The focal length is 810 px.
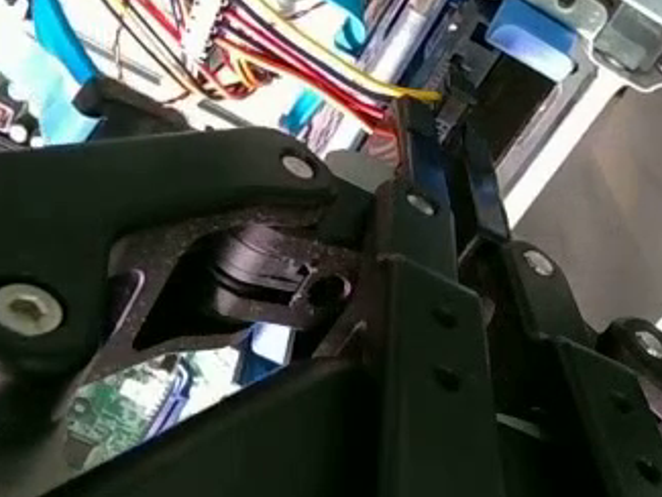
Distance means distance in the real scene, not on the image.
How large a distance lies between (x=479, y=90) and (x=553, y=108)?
16 mm

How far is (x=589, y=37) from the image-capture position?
14.8cm

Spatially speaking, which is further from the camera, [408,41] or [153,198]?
[408,41]

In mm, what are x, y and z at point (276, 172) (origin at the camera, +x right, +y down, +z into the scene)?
(-7, -10, 109)

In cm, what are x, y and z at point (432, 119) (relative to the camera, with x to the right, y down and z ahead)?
(1.9, -2.4, 15.0)

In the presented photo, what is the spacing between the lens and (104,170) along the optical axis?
0.300 ft

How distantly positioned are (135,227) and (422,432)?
0.04 m

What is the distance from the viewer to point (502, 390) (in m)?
0.11

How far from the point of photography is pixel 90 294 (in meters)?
0.07

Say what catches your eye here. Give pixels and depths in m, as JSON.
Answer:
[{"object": "disk", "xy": [520, 56], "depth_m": 0.148}]

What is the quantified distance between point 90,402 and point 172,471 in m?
0.35

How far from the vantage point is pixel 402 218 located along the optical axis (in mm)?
113

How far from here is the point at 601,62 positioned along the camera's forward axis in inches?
6.03

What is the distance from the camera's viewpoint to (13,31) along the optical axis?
0.12 metres

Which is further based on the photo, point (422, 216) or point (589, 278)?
point (589, 278)

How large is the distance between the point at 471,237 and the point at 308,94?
0.13 meters

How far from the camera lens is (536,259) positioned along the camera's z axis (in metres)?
0.13

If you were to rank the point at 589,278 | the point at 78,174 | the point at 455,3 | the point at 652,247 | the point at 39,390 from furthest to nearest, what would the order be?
the point at 589,278 > the point at 652,247 > the point at 455,3 > the point at 78,174 > the point at 39,390
